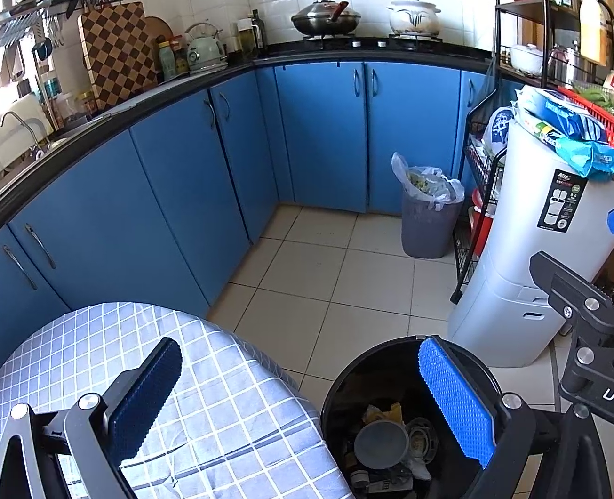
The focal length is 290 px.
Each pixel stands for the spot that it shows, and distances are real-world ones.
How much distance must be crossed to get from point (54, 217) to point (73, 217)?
0.051 metres

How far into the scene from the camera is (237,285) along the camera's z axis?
3.822 ft

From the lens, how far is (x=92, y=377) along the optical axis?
24.8 cm

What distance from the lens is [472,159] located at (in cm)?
85.7

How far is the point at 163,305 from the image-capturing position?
78.8cm

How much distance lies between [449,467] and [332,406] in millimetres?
275

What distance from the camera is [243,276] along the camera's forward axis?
1.199 m

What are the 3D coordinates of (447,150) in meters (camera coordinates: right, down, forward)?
(0.588, -0.417, 1.070)

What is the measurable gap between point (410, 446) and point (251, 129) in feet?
3.871

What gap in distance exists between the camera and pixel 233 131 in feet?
3.302

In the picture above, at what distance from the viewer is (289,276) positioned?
1178 millimetres

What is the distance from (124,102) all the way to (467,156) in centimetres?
127.9

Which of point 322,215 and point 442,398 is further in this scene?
point 322,215

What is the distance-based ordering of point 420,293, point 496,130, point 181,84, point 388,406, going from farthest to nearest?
point 420,293 > point 181,84 > point 496,130 > point 388,406

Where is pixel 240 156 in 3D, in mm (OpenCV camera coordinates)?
(-258, -367, 1085)

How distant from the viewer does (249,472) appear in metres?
0.181

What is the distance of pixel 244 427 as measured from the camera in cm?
21.2

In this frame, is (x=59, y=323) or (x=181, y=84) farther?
(x=181, y=84)

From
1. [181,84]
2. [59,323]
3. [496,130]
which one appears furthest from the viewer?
[181,84]

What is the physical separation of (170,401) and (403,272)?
104.7 centimetres

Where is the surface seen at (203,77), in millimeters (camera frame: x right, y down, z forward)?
(-334, -571, 795)

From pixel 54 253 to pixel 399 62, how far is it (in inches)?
47.88

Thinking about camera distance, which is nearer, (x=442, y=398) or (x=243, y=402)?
(x=442, y=398)
